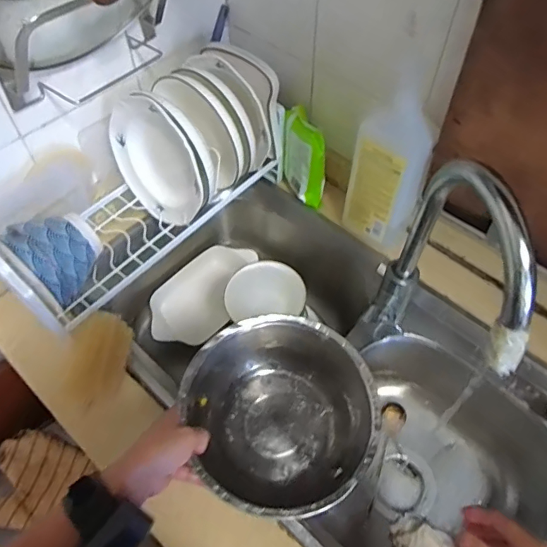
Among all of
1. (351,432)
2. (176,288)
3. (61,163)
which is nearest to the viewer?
(351,432)

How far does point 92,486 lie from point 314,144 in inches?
21.07

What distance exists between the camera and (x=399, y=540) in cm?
67.1

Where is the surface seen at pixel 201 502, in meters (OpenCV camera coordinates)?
(-0.086, 0.272, 0.566)

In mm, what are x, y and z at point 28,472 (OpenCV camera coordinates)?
(-371, 302, 723)

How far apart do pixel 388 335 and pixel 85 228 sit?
45.4 cm

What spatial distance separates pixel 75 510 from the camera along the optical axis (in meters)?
0.402

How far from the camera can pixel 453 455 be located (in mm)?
736

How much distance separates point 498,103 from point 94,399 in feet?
1.969

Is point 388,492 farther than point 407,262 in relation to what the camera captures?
Yes

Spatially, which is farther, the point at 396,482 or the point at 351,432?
the point at 396,482

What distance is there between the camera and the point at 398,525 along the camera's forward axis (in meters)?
0.684

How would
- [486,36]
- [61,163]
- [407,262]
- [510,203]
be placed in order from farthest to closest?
[61,163] > [407,262] > [486,36] > [510,203]

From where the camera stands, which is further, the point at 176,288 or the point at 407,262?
the point at 176,288

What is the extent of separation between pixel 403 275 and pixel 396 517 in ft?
1.183

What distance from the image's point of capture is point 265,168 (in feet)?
2.614

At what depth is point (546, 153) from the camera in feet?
1.704

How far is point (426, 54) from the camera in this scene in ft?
1.987

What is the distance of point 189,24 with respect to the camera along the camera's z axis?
75.9 centimetres

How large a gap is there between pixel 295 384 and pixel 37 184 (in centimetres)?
45.7

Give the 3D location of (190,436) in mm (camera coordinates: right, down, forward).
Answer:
(-82, 161, 469)

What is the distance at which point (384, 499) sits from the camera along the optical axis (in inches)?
28.46

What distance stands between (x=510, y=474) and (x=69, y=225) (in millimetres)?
710
